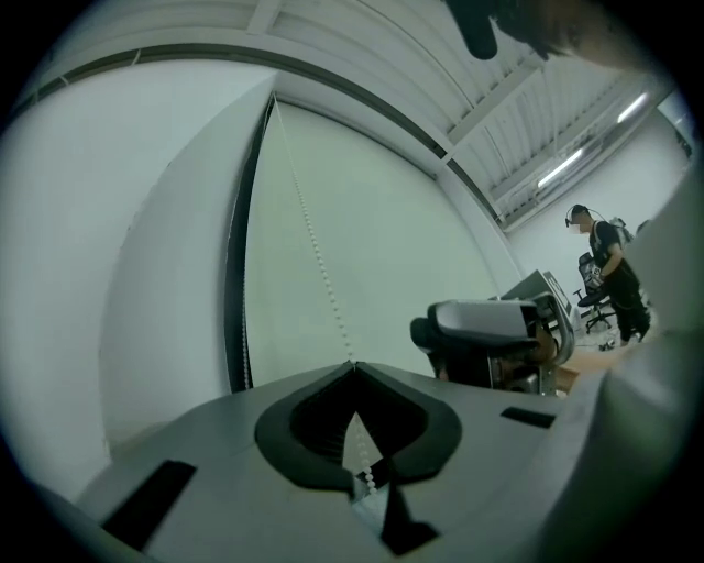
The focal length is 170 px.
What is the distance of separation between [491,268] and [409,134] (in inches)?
44.90

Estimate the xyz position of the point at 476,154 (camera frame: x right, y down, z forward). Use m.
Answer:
(1.440, -1.464, 1.334)

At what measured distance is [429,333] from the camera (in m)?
0.117

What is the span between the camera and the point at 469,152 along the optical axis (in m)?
1.289

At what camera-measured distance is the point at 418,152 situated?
1051 millimetres

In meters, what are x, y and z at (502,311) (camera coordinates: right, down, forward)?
(0.115, 0.023, 0.099)

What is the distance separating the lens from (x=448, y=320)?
4.10 inches

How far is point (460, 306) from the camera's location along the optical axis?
10.7 cm

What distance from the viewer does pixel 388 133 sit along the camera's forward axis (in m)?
0.873

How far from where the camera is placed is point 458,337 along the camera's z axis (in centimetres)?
10.1

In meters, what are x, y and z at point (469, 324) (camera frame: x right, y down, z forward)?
(0.082, 0.030, 0.099)

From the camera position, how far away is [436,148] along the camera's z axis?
1200 mm

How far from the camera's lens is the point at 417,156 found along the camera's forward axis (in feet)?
3.544
